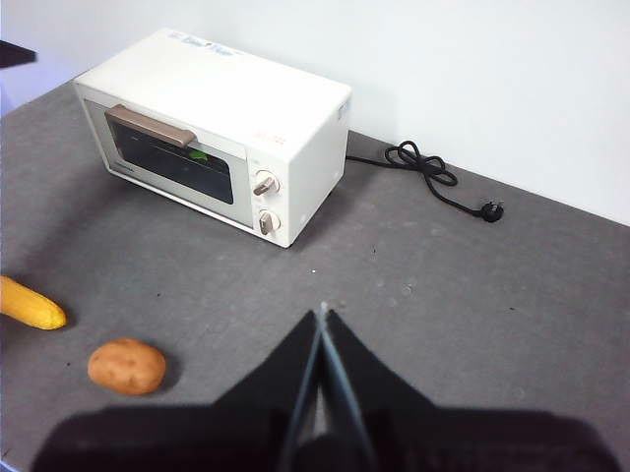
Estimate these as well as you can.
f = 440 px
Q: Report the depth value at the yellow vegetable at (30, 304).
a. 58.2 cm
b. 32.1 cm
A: a
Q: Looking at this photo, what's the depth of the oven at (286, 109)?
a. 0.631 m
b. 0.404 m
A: a
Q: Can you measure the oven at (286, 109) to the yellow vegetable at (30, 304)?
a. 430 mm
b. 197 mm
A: a
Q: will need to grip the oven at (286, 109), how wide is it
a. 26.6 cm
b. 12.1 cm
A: a
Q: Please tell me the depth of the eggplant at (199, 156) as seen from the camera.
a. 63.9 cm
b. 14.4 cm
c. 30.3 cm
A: a
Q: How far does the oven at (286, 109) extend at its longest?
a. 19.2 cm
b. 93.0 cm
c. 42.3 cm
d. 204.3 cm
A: c
